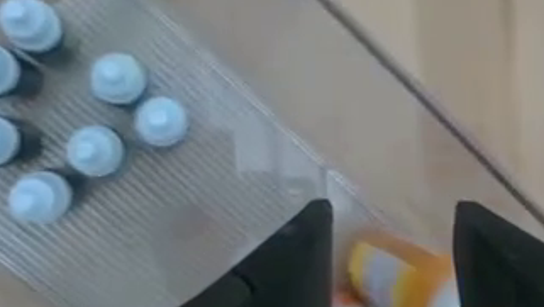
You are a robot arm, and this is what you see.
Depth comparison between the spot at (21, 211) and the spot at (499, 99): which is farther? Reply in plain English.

The spot at (499, 99) is the more distant one.

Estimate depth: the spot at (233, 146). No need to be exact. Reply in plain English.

The camera is 24 centimeters from the spot at (233, 146).

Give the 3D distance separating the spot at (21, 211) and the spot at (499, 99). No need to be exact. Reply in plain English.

The distance is about 21 centimeters.

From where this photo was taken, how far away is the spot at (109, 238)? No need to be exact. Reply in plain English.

Close to 23 centimeters.

